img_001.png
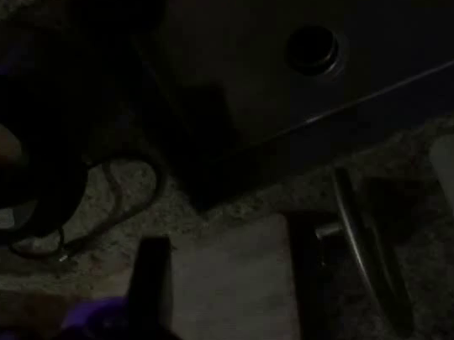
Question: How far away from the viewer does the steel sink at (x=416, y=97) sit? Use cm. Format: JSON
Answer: {"result_cm": 99}

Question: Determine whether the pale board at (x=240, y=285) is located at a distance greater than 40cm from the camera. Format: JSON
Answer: {"result": true}

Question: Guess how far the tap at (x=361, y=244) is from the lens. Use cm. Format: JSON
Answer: {"result_cm": 63}

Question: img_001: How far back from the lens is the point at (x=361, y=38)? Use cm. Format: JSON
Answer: {"result_cm": 101}

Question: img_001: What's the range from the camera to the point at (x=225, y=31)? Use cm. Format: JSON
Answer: {"result_cm": 102}

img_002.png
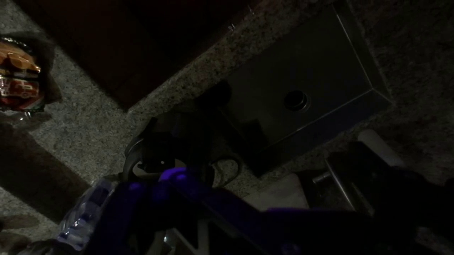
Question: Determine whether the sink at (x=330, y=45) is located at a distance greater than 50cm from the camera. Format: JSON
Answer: {"result": true}

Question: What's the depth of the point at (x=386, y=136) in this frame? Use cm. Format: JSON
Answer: {"result_cm": 89}

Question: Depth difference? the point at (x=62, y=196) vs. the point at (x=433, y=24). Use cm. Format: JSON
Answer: {"result_cm": 32}

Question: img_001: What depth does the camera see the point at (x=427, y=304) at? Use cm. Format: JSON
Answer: {"result_cm": 81}

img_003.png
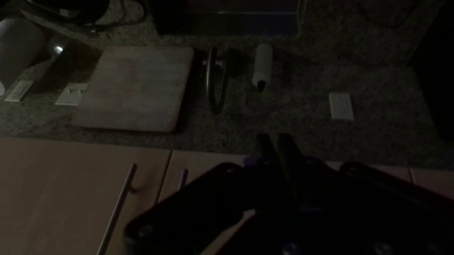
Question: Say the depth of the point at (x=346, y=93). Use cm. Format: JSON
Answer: {"result_cm": 91}

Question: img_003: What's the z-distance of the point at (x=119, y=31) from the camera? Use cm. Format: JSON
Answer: {"result_cm": 100}

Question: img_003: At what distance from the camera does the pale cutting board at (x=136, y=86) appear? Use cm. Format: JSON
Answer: {"result_cm": 94}

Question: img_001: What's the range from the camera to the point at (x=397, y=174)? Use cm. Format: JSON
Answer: {"result_cm": 96}

